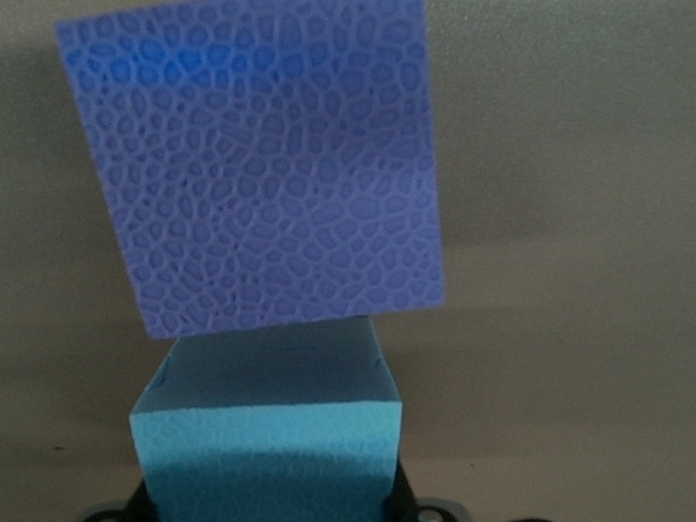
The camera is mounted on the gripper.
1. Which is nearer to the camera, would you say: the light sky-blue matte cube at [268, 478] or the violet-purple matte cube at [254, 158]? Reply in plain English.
Weighing the light sky-blue matte cube at [268, 478] against the violet-purple matte cube at [254, 158] for camera distance, the nearer is the violet-purple matte cube.
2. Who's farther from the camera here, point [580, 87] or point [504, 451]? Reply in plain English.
Of point [580, 87] and point [504, 451], the camera is farther from point [504, 451].
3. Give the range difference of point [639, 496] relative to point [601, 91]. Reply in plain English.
From the viewpoint, point [639, 496] is farther than point [601, 91] by approximately 5.4 cm.
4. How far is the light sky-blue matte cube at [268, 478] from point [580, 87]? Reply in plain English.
The estimated distance from point [580, 87] to the light sky-blue matte cube at [268, 478] is 12.7 cm.
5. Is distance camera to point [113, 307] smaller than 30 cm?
Yes
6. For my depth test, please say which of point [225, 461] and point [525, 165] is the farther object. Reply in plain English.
From the camera's viewpoint, the farther of point [225, 461] and point [525, 165] is point [525, 165].
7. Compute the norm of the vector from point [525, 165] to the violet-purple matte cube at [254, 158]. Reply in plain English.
Point [525, 165] and the violet-purple matte cube at [254, 158] sit about 9.1 cm from each other.
